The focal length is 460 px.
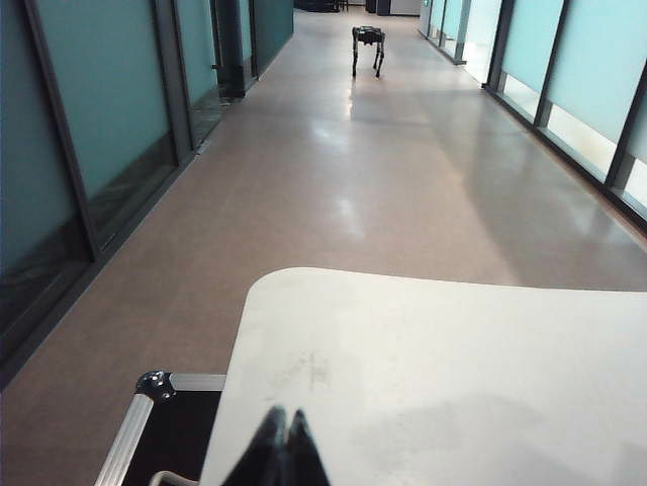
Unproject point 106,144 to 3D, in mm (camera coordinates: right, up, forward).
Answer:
(-732, 325, 1500)

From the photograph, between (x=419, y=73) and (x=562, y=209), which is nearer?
(x=562, y=209)

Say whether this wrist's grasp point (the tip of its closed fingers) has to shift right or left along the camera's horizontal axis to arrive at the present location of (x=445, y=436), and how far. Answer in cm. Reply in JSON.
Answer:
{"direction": "right", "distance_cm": 7.3}

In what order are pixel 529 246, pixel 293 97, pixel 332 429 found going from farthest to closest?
pixel 293 97 > pixel 529 246 > pixel 332 429

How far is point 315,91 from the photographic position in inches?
132.00

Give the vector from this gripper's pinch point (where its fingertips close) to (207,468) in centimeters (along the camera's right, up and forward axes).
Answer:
(-5.2, -7.2, 13.3)

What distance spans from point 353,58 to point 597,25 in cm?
253.7

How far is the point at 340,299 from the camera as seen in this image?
357 millimetres

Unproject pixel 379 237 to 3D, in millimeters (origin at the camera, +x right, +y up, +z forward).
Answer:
(178, 26, 1715)

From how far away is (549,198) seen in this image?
6.776 ft

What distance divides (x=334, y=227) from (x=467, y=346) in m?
1.45

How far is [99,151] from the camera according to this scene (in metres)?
1.46

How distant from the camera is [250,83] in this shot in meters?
3.26

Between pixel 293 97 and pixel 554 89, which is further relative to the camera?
pixel 293 97

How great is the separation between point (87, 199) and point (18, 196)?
0.26 meters

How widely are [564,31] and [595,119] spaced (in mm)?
587

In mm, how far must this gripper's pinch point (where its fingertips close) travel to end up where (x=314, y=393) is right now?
188

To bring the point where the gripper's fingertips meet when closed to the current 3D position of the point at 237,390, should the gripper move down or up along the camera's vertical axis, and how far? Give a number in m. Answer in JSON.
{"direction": "down", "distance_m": 0.048}

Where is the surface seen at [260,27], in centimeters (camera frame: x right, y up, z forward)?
(-53.1, 160.3, 341.8)

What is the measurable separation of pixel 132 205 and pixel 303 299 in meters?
1.51

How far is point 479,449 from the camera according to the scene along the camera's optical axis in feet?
0.83

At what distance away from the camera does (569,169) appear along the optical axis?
235.4 cm

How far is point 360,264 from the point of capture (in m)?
1.56

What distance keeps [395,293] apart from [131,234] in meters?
1.49

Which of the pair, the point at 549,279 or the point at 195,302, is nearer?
the point at 195,302

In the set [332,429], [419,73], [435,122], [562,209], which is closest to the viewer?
[332,429]

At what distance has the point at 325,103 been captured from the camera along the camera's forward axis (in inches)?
122.01
